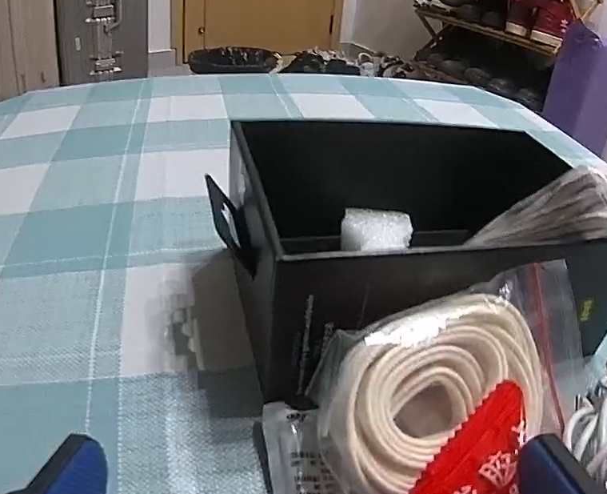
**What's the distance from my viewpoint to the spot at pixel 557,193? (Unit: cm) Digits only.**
18.1

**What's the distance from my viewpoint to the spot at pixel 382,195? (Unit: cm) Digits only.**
27.5

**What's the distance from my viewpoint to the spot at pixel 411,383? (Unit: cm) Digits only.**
14.6

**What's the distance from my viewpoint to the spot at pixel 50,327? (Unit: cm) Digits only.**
20.9

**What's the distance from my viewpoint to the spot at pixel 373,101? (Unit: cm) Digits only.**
53.1

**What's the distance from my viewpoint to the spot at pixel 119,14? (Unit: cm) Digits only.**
158.8

